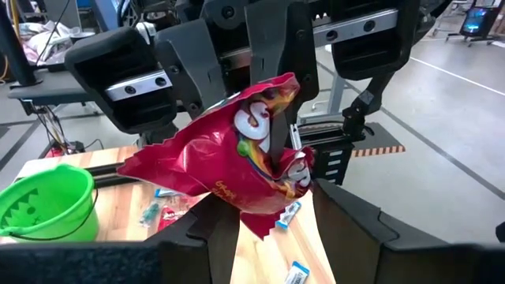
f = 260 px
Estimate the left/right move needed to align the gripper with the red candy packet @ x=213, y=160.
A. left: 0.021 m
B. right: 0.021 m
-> A. left: 0.021 m
